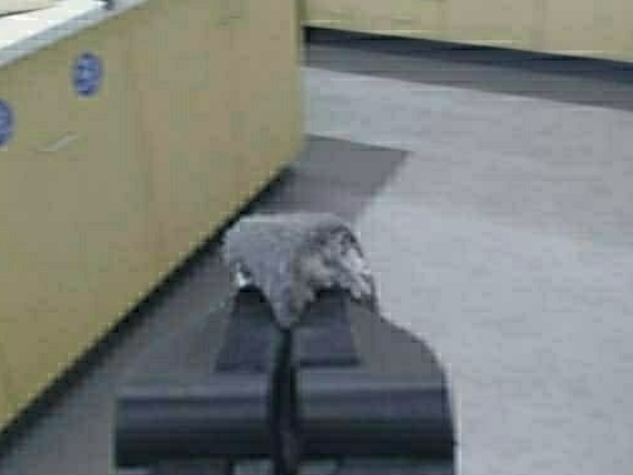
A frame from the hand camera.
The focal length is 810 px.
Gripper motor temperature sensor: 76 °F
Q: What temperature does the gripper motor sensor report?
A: 76 °F
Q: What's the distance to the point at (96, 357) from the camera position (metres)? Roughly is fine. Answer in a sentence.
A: I'd say 1.9 m.
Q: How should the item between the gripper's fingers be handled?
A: It should be held with a gentle yet secure grip, as it appears soft and crumpled.
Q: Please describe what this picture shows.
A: A dark gripper holds a crumpled grey item above a grey floor, with light wooden cabinets to the left and in the background.
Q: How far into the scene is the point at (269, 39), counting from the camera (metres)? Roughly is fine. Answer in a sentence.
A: I'd estimate 2.3 m.
